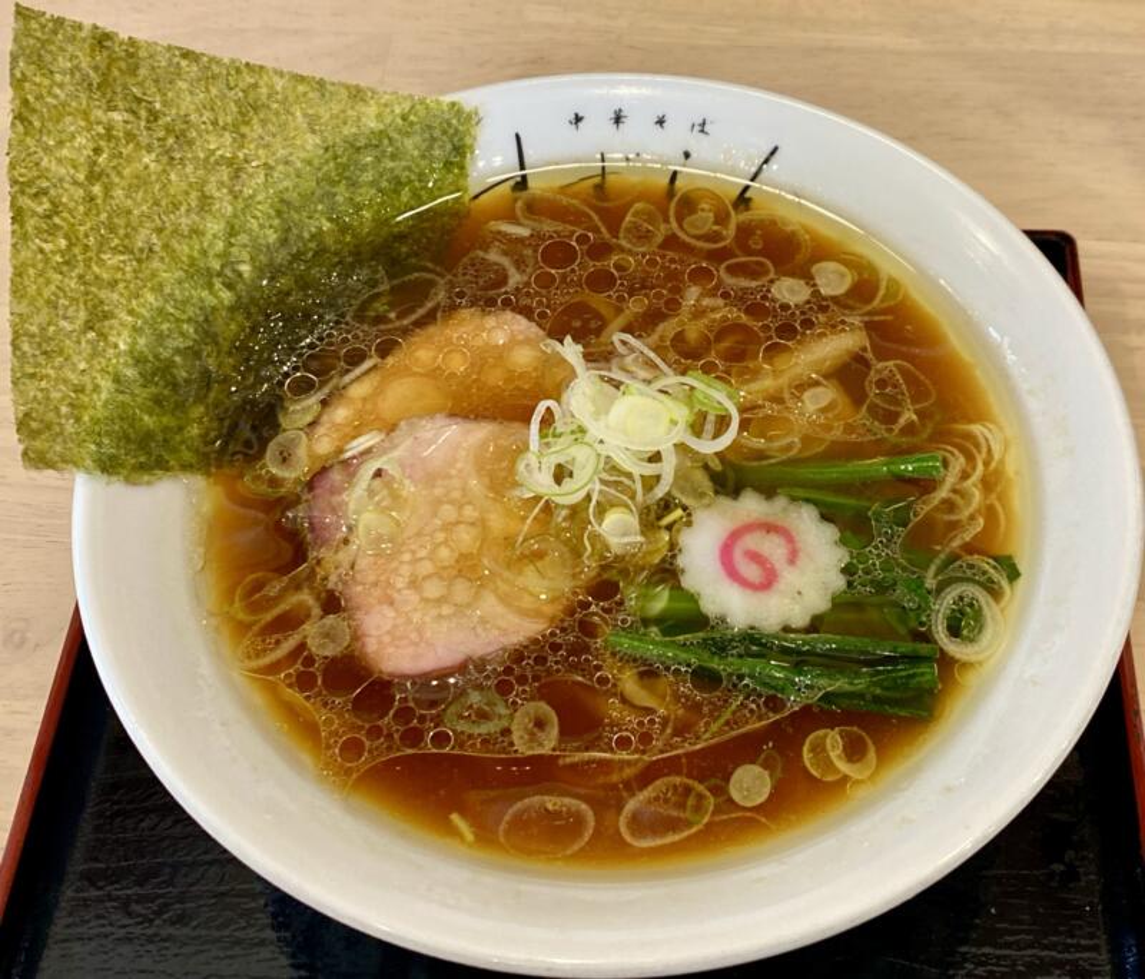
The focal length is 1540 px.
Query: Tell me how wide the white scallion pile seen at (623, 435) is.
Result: Approximately 43 mm
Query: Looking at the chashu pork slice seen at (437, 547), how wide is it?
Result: Approximately 49 mm
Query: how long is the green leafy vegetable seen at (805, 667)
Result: Approximately 63 mm
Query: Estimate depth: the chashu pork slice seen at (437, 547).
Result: Approximately 313 mm
